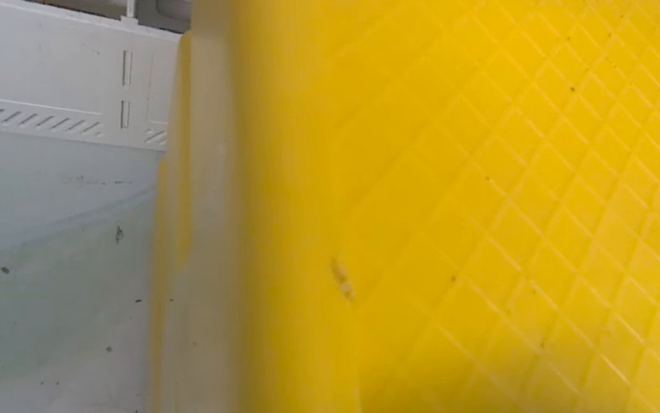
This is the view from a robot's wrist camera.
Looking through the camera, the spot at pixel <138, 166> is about 12 inches away.
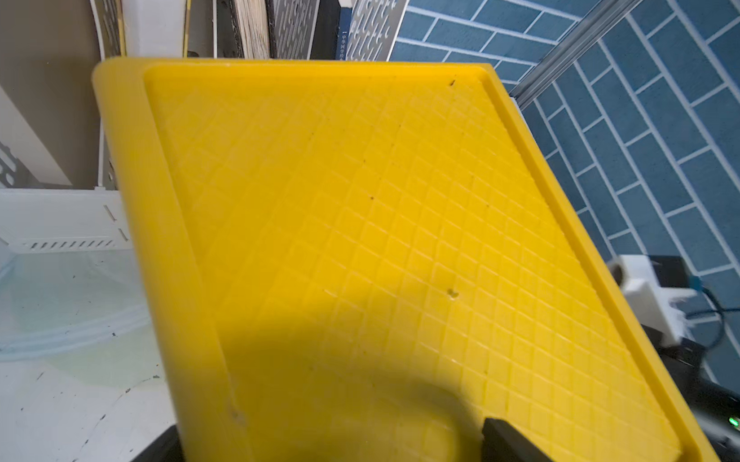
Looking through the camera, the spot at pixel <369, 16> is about 14 inches away.
